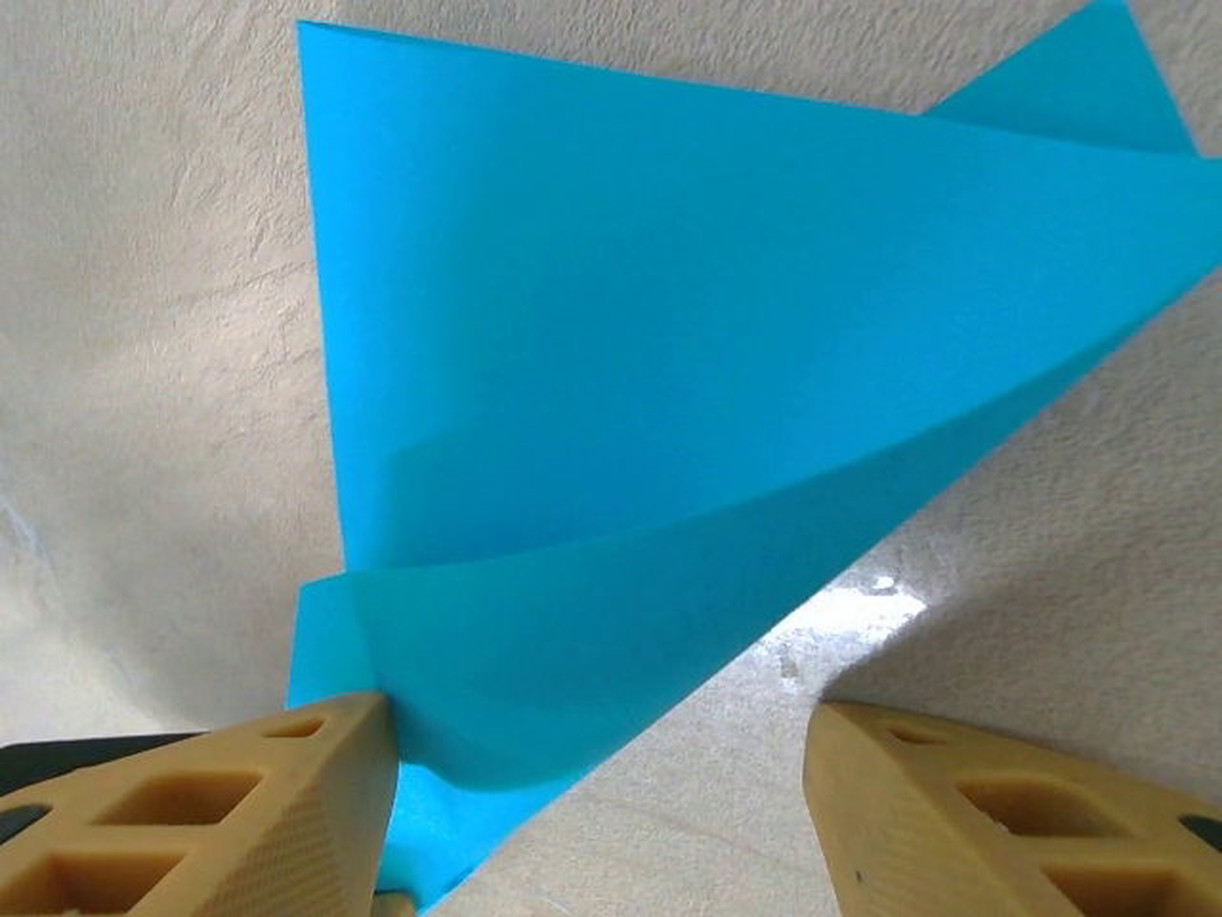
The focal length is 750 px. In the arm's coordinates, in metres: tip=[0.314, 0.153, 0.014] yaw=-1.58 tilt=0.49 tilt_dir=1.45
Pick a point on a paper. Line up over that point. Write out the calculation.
Paper: at (669, 339)
Spot straight below the gripper: (628, 703)
Error right in the picture ≈ 0.003 m
Error up in the picture ≈ 0.048 m
Picture right, in the arm's axes = (cos(yaw), sin(yaw)) = (cos(-1.58), sin(-1.58)) = (-0.009, -1.000)
Picture up, in the arm's axes = (-sin(yaw), cos(yaw)) = (1.000, -0.009)
Move = error right * picture right + error up * picture up = 0.003 * (-0.009, -1.000) + 0.048 * (1.000, -0.009) = (0.048, -0.003) m
Goal = tip + move = (0.314, 0.153) + (0.048, -0.003) = (0.362, 0.150) m
Distance to move = sqrt(0.048^2 + (-0.003)^2) = 0.048 m
Lined up before the move (within 0.02 m)? 0.048 >= 0.02, so no
